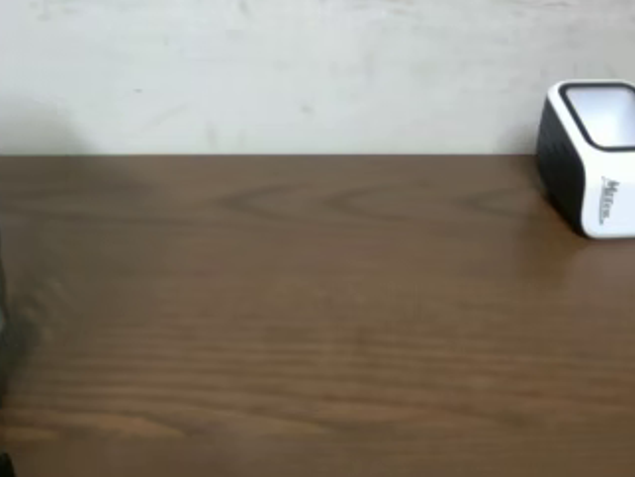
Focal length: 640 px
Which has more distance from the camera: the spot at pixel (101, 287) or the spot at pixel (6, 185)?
The spot at pixel (6, 185)
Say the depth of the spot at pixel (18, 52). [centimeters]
53.9 centimeters
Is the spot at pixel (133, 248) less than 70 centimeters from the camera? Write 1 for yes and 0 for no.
1
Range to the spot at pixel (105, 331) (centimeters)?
38.4 centimeters
